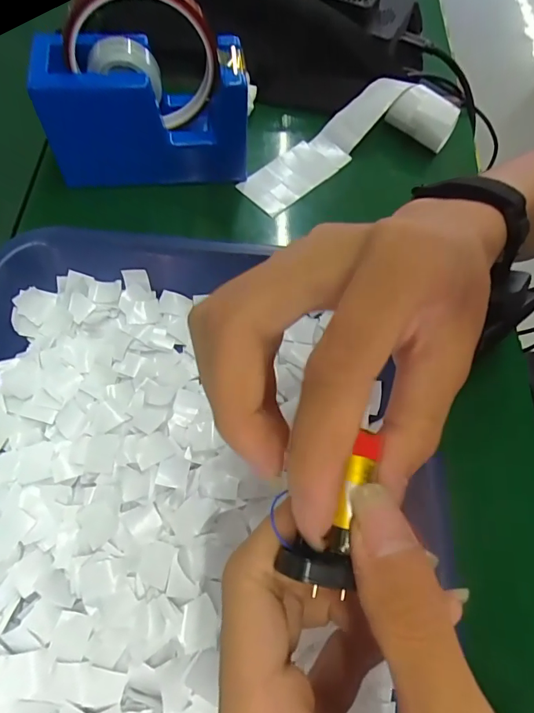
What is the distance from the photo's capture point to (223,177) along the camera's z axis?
31.7 centimetres

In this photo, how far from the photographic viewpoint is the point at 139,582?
0.647ft

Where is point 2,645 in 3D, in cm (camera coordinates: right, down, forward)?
(-11.2, 12.2, 18.2)

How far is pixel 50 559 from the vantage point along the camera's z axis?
198 mm

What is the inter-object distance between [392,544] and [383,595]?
0.012m

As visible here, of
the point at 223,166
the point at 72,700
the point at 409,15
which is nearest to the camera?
the point at 72,700

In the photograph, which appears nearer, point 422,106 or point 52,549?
point 52,549

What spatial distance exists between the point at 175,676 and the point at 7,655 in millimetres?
70

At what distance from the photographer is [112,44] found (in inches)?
10.07

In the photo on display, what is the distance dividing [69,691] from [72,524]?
2.57 inches

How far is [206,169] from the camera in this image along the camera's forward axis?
30.8cm

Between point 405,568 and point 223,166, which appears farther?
point 223,166

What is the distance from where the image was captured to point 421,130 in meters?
0.336

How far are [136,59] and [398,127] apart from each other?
0.206m

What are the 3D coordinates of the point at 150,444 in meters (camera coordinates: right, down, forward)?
(-0.060, 0.045, 0.220)

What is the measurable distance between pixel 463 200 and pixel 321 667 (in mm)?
200

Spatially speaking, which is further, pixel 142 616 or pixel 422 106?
pixel 422 106

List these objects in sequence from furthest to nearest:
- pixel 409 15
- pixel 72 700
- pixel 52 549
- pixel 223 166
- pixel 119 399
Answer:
pixel 409 15 → pixel 223 166 → pixel 119 399 → pixel 52 549 → pixel 72 700

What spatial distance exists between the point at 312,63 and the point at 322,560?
14.71 inches

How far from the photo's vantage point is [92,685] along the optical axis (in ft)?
0.591

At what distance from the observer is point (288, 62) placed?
35.4 cm

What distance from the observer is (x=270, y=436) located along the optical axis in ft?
0.398

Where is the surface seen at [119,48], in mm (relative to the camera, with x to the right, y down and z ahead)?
(-88, -184, 256)
